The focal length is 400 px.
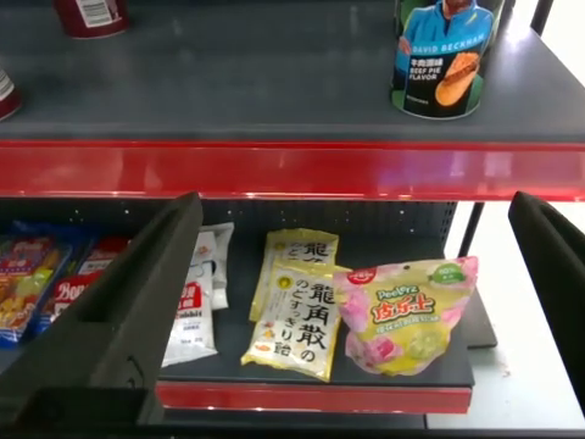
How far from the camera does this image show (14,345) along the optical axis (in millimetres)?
649

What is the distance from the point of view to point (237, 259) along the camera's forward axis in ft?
2.43

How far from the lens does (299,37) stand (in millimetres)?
399

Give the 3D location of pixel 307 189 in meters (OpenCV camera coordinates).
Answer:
(0.011, -0.020, 0.272)

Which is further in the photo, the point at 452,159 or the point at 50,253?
the point at 50,253

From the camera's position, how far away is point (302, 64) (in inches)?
13.76

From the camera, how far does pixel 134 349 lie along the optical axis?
84 mm

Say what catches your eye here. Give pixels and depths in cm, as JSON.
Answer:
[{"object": "pink-green bag", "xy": [407, 314], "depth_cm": 50.4}]

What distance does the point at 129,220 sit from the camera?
2.608 feet

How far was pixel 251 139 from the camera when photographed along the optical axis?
269 millimetres

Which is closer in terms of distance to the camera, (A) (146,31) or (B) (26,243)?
(A) (146,31)

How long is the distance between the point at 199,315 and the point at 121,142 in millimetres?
408

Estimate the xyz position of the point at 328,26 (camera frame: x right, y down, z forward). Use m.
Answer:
(0.039, -0.203, 0.418)

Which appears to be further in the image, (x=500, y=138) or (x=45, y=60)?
(x=45, y=60)

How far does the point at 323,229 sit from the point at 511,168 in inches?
20.82

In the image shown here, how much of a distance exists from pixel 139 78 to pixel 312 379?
0.45 meters

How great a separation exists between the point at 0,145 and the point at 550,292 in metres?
0.33

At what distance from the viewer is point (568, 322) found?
0.09 metres
